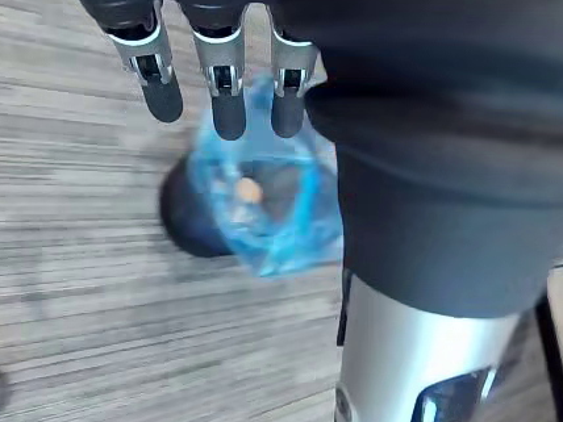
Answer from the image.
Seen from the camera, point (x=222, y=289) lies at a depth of 73 cm.
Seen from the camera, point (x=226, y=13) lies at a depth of 11 cm.
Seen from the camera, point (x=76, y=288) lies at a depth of 59 cm.
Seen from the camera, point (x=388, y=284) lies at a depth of 7 cm.
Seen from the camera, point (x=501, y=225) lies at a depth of 5 cm.
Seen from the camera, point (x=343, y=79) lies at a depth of 6 cm.
